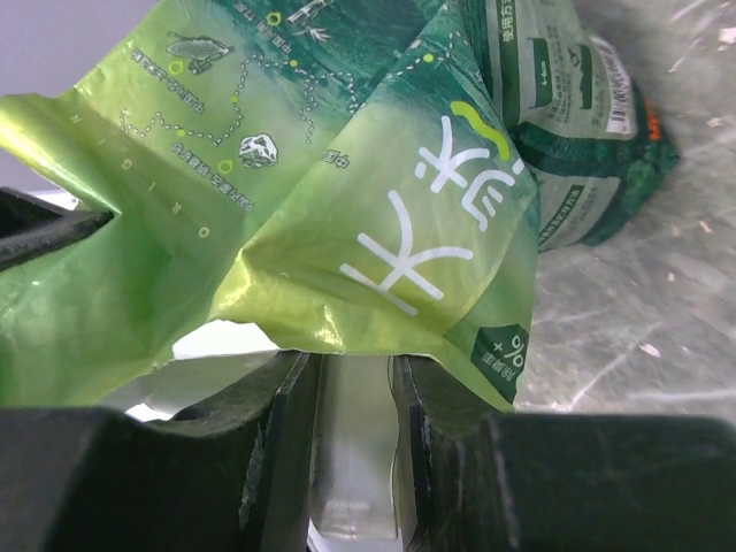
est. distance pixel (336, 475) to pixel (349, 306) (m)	0.044
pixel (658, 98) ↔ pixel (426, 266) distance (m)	0.154
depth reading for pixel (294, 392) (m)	0.088
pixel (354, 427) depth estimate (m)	0.120
